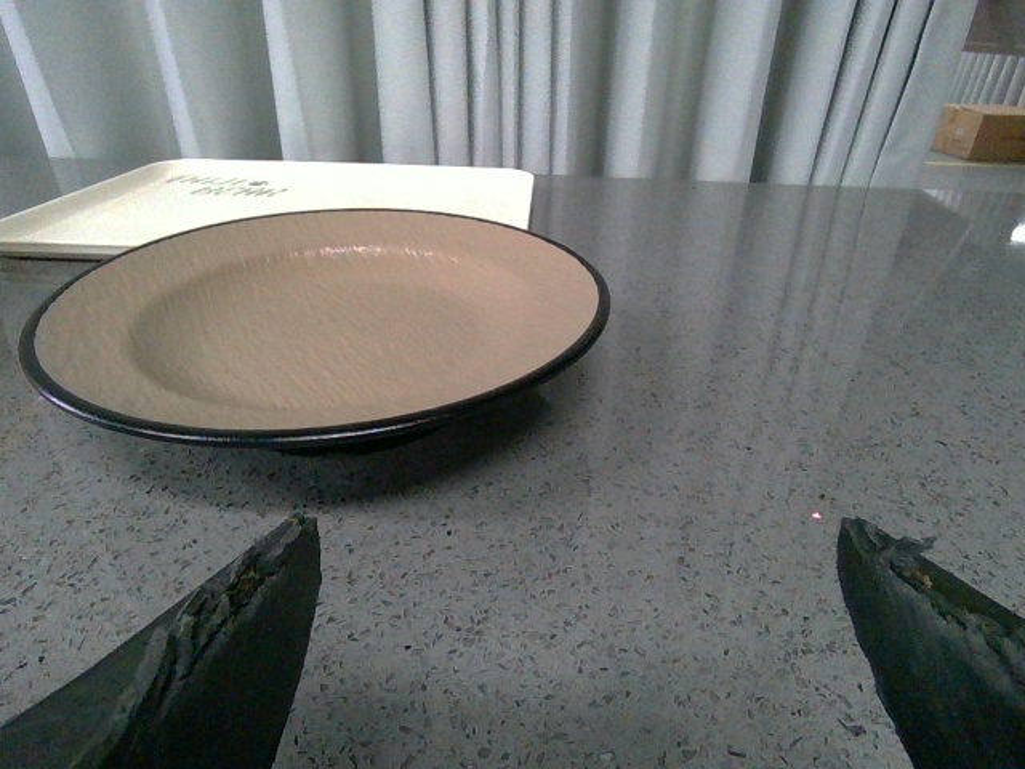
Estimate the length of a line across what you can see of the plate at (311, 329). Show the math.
Physical span ≈ 20.3 cm
Edges: (19, 354), (607, 305)
Span in the image = √((607 − 19)² + (354 − 305)²) = 590 px
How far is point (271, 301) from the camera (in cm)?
30.6
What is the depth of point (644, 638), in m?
0.17
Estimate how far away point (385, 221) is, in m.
0.35
